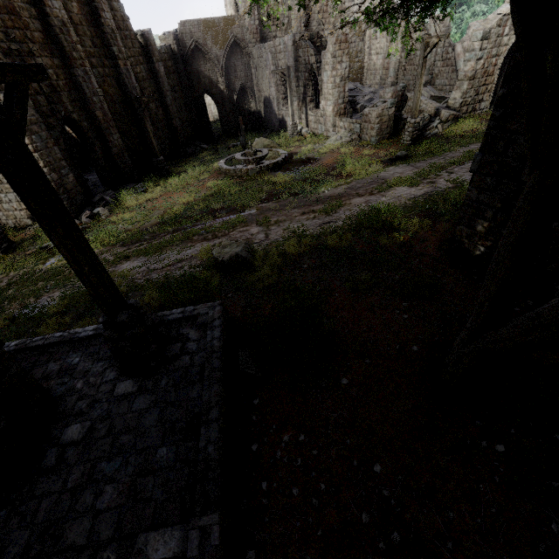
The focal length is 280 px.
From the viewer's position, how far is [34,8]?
43.0ft

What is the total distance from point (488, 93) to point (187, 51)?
82.8ft

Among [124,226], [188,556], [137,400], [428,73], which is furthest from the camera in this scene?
[428,73]

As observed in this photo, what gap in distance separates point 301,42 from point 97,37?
44.2ft

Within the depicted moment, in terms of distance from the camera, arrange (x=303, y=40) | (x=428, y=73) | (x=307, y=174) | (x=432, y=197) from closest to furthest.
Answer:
1. (x=432, y=197)
2. (x=307, y=174)
3. (x=303, y=40)
4. (x=428, y=73)

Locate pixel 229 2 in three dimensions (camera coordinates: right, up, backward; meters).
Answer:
(-5.26, 29.05, -29.28)

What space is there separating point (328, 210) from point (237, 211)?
157 inches

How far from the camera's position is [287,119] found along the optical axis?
26.7 m

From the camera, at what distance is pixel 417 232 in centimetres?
895

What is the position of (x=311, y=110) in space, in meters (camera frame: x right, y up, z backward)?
(2.61, 13.85, -22.91)

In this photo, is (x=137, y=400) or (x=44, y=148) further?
(x=44, y=148)

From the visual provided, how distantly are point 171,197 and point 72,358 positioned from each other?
11.0 m

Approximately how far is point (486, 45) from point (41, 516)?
87.4 ft

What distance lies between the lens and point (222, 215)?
476 inches

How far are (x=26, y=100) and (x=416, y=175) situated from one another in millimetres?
12677

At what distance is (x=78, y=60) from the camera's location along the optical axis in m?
14.9

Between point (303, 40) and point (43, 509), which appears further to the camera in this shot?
point (303, 40)

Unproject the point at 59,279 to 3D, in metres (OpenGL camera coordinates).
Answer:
(-7.88, 0.02, -10.03)

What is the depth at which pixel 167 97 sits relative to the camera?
2353cm

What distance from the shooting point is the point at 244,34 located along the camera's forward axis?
2759 cm

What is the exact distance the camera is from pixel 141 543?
3346 millimetres

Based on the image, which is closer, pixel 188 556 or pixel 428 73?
pixel 188 556

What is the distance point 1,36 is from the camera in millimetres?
11742
